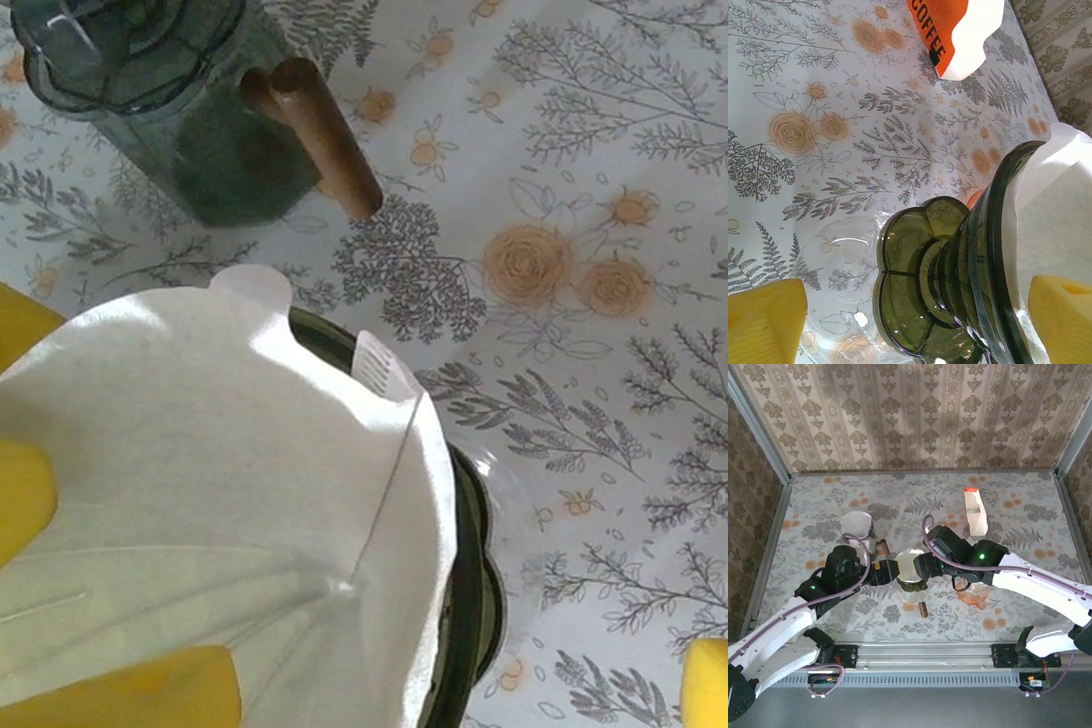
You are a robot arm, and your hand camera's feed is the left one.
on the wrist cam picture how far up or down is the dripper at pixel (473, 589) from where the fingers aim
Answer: up by 0.4cm
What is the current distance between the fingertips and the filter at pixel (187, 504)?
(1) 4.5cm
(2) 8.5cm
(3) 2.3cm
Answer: 2
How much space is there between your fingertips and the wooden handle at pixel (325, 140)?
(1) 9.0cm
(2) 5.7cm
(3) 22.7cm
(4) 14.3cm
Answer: 3
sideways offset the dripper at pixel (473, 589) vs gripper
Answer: right by 0.2cm
